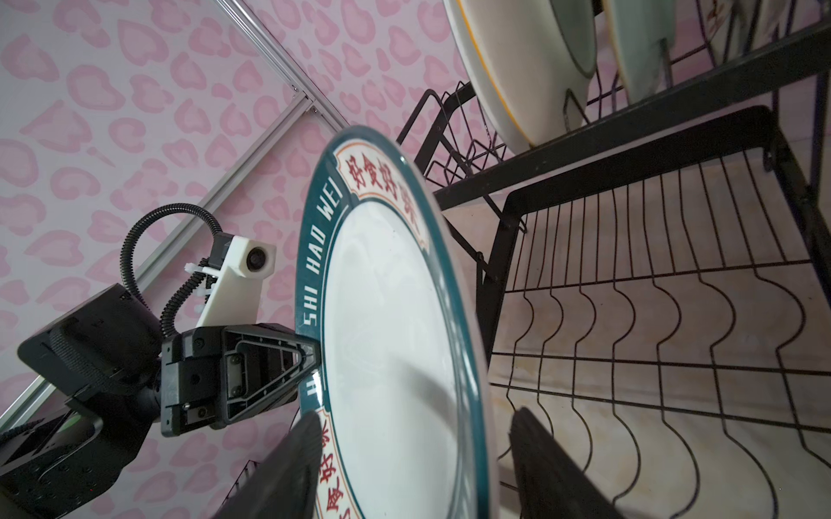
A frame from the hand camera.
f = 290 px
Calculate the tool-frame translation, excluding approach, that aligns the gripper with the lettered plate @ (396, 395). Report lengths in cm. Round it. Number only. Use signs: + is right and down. -1, 2
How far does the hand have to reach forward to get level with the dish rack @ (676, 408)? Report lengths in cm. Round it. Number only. 10
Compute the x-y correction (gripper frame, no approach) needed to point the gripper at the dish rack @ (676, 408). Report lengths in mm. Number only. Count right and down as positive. 222, 123
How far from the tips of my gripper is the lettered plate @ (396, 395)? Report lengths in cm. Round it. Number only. 4
